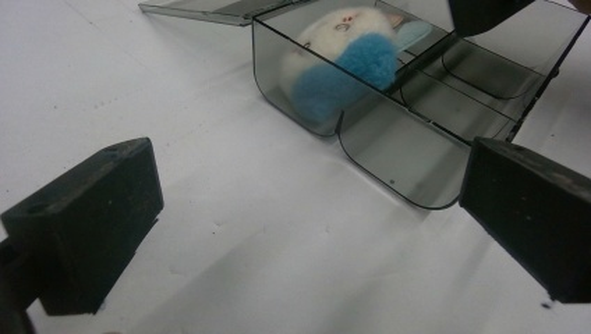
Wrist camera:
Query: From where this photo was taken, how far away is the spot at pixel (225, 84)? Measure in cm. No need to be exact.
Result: about 18 cm
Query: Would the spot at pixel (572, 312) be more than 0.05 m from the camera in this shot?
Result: yes
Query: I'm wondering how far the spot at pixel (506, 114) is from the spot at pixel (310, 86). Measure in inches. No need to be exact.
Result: about 5 in
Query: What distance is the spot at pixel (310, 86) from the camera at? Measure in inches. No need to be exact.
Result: about 6 in
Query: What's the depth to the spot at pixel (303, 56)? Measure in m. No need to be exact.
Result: about 0.13 m
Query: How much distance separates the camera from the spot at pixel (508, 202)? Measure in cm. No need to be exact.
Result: about 6 cm
